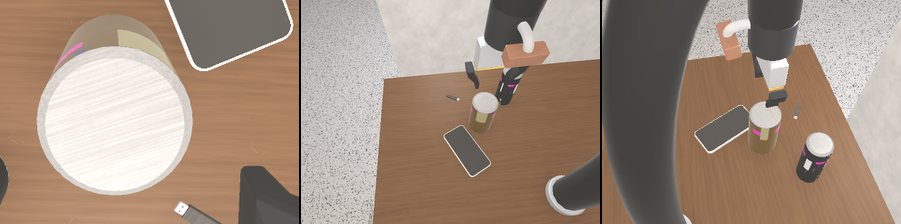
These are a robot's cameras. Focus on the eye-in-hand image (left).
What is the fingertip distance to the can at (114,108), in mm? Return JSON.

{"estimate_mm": 77}

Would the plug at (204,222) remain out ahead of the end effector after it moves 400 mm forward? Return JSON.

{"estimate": false}

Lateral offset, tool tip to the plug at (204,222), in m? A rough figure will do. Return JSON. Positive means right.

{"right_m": 0.06}

